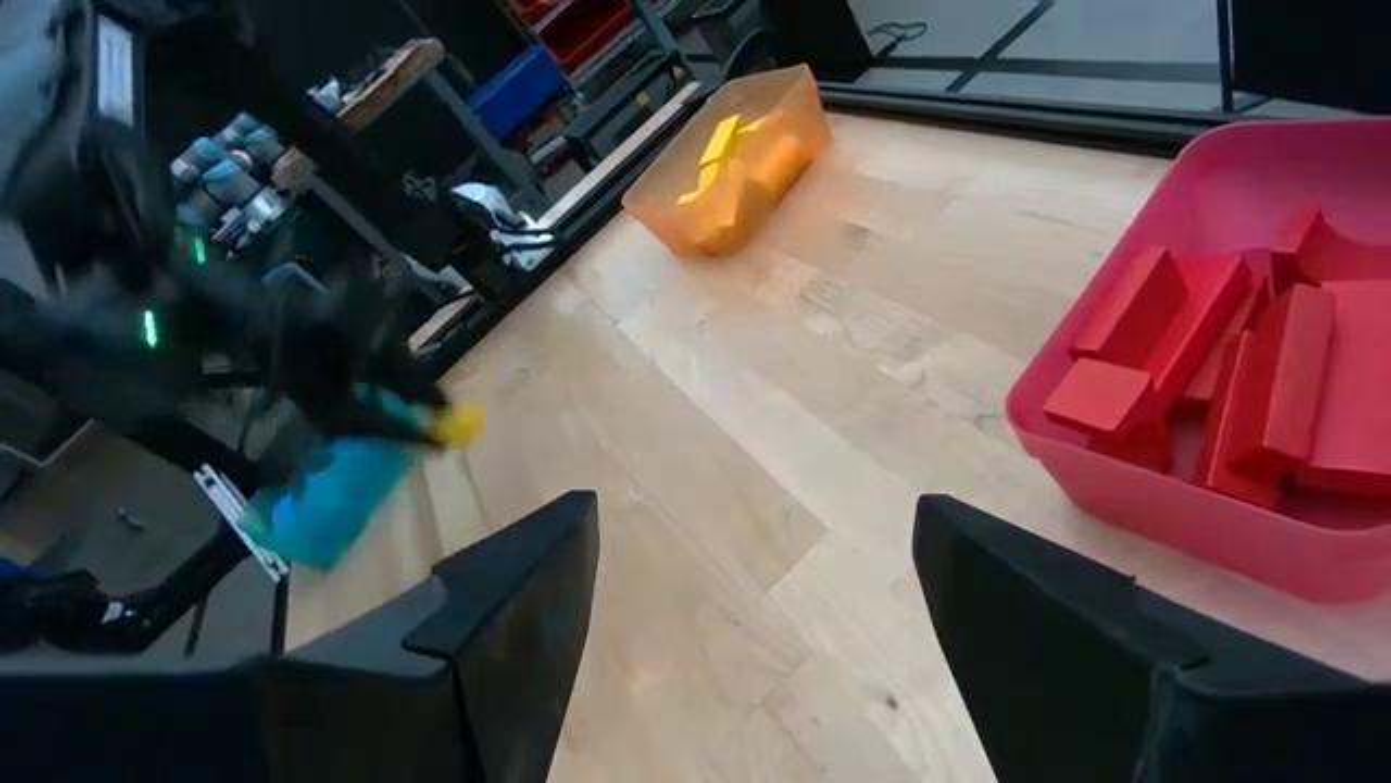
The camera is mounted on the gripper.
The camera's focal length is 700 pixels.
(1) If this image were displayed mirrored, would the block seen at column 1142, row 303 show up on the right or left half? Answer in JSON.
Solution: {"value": "left"}
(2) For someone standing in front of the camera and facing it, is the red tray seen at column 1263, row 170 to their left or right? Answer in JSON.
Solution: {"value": "left"}
